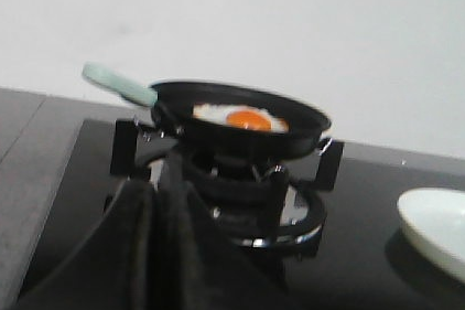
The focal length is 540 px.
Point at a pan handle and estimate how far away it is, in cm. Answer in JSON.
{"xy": [119, 85], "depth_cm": 38.6}
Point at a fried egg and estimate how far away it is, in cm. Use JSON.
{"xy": [239, 117], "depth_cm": 47.8}
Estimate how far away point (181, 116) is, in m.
0.421
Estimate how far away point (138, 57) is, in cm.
74.1
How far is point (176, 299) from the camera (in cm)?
8.2
